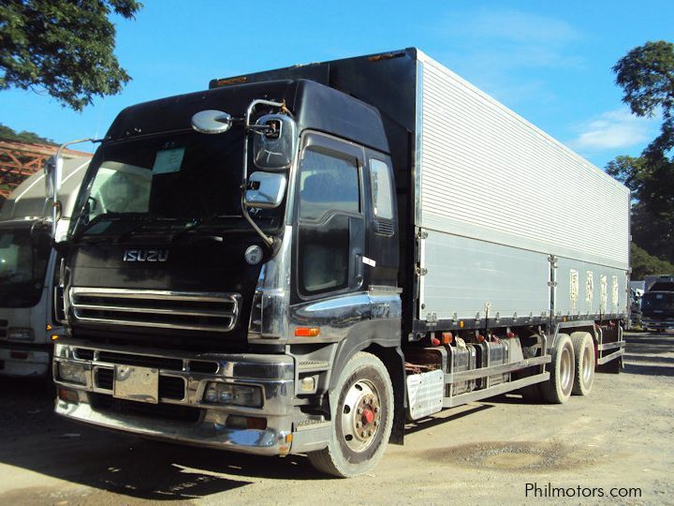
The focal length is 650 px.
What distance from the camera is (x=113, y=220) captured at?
209 inches

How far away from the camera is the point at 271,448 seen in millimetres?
4391

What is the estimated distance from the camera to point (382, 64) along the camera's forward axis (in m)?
6.39

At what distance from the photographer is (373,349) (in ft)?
18.9

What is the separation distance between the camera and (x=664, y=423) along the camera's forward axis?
8.41 metres

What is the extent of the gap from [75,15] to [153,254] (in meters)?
9.49

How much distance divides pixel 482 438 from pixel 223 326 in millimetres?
4033

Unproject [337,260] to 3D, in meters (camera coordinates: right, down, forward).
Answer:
(0.00, 0.06, 5.14)

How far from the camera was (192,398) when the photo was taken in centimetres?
456

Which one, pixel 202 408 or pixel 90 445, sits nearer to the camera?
pixel 202 408

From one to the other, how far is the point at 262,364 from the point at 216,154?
168 cm

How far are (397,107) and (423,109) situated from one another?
0.26 m

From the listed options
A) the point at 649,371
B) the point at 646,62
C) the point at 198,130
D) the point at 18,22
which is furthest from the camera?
the point at 646,62

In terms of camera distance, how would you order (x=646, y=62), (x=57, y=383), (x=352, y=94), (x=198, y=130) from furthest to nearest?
(x=646, y=62) → (x=352, y=94) → (x=57, y=383) → (x=198, y=130)

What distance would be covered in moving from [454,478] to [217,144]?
11.3 ft

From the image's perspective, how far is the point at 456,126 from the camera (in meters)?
7.04

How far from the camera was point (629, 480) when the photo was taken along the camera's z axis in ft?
18.7

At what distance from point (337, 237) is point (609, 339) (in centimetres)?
974

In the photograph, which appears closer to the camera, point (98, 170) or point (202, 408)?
point (202, 408)

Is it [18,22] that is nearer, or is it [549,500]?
[549,500]

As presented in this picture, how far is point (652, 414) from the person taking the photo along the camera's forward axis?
9.02 metres

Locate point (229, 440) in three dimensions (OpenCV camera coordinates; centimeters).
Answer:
(-73, 128, 443)

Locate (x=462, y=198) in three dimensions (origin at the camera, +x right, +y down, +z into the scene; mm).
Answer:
(1386, -603, 7137)
